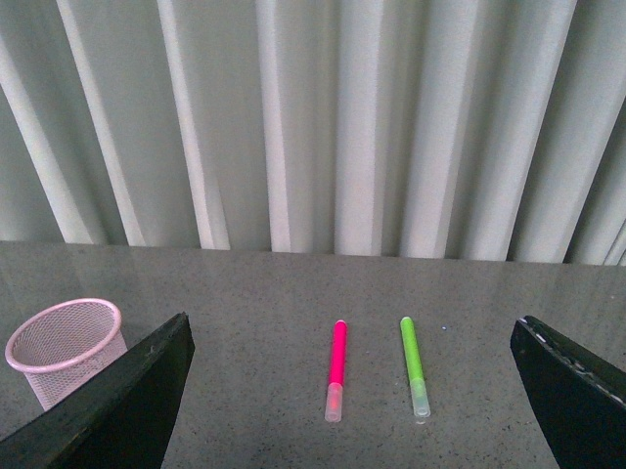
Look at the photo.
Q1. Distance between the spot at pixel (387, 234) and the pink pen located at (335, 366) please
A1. 29.4 cm.

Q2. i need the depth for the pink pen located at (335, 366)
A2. 42.1 cm.

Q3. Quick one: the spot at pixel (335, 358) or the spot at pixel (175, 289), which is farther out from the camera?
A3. The spot at pixel (175, 289).

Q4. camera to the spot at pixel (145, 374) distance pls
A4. 7.7 cm.

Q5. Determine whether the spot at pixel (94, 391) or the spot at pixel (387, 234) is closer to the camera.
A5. The spot at pixel (94, 391).

